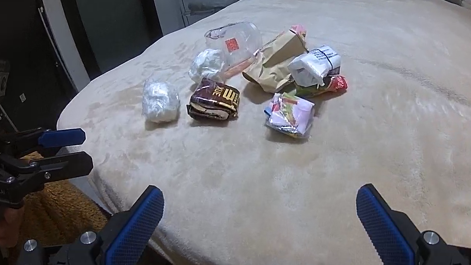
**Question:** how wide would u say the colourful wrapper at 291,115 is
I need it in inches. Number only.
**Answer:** 2.0

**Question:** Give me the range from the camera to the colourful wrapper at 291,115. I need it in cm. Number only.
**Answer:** 24.7

